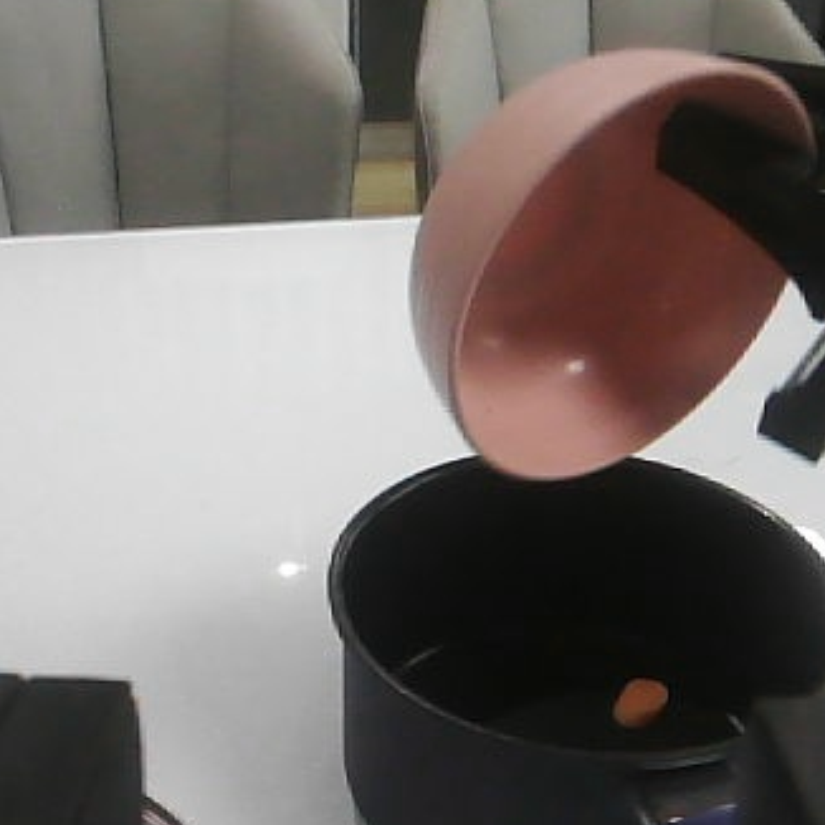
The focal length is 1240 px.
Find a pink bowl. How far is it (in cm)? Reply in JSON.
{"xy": [585, 294], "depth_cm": 39.3}
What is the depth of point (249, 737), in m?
0.47
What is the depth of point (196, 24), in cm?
128.1
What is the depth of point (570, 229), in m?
0.38
